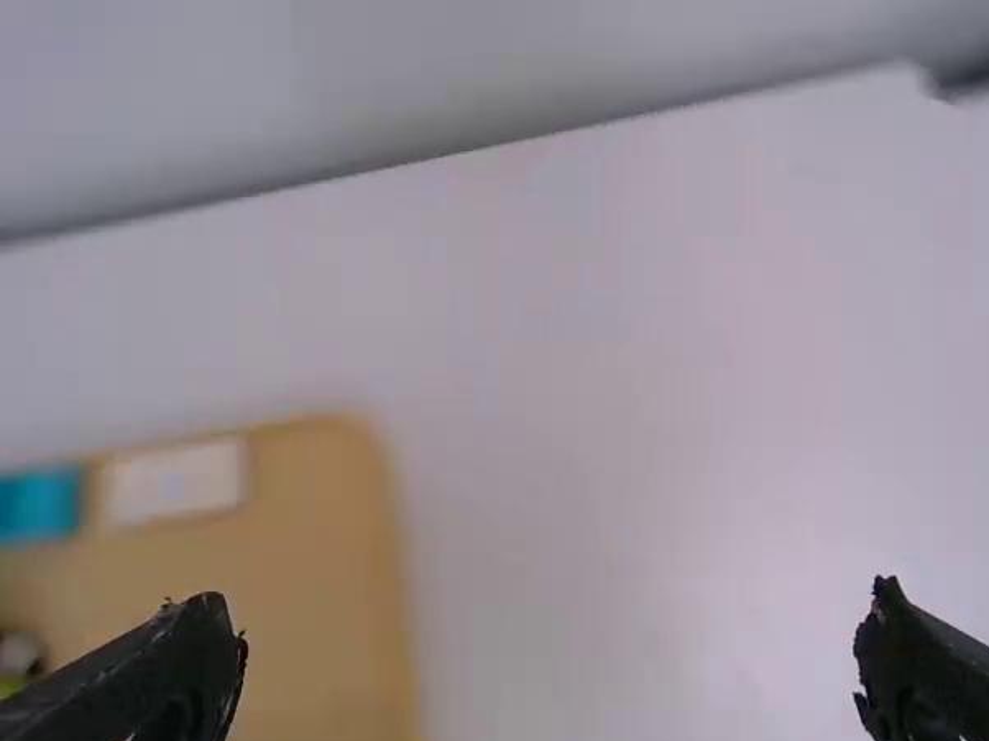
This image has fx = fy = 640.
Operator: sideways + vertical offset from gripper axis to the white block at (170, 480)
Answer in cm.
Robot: Go 17.8 centimeters left and 9.7 centimeters down.
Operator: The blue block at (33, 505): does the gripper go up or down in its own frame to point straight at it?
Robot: It's down.
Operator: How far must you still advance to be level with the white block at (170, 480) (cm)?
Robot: 18.8 centimeters forward.
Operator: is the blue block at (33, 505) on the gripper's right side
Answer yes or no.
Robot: no
